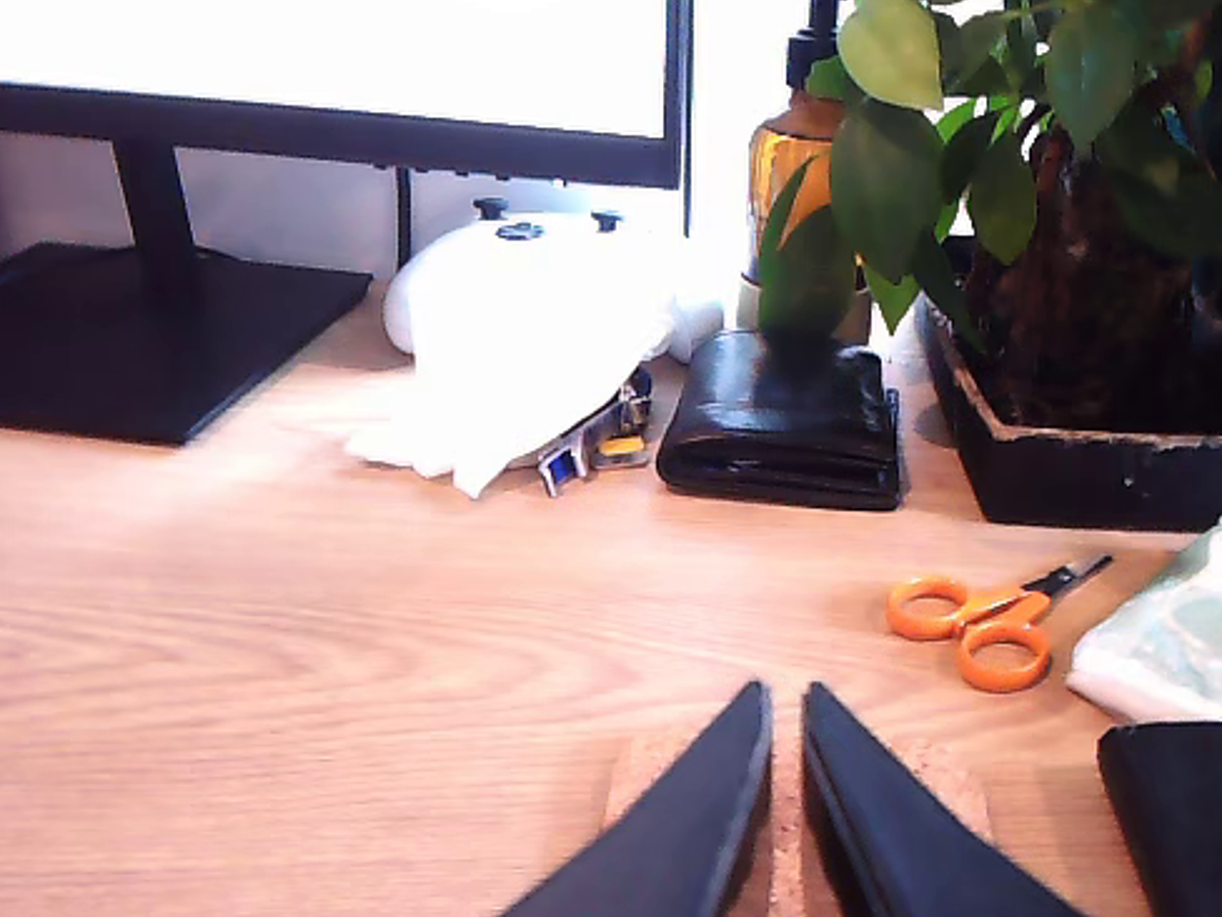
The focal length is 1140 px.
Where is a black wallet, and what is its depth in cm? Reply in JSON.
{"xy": [782, 422], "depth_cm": 44.9}
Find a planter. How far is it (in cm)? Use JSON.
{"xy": [1037, 477], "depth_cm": 42.7}
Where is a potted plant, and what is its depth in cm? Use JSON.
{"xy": [1078, 46], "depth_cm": 34.2}
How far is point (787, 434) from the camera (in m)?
0.441
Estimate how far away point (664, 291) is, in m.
0.489
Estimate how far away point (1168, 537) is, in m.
0.440
